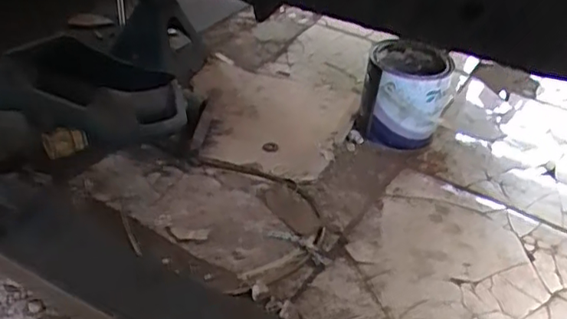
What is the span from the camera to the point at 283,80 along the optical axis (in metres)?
1.20

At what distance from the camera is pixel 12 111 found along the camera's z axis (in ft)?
3.00

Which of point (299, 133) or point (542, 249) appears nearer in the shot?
point (542, 249)

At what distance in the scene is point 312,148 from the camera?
103.0 centimetres

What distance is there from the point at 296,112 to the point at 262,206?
0.878ft

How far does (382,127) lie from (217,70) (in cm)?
32.1

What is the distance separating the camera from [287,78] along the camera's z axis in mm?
1205

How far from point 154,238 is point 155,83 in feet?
0.79

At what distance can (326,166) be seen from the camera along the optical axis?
1.01 metres

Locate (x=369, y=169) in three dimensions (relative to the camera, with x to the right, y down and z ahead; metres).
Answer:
(0.146, 0.018, 1.018)

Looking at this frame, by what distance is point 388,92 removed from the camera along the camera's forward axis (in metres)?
1.00

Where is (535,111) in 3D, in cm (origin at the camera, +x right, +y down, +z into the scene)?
(50.9, -9.7, 121.0)

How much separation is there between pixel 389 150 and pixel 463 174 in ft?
0.44

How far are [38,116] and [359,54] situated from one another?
62.3cm

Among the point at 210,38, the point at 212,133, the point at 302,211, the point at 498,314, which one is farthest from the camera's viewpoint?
the point at 210,38

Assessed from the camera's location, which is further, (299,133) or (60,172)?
(299,133)

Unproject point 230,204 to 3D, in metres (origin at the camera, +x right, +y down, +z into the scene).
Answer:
(-0.081, 0.068, 0.916)

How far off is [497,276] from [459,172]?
0.24 m

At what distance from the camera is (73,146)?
94.2cm

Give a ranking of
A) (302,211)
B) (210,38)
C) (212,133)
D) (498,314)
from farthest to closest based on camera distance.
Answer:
(210,38) > (212,133) > (302,211) > (498,314)

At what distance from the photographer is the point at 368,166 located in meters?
1.02

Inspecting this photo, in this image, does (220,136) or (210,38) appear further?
(210,38)

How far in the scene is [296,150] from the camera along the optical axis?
101.7 centimetres
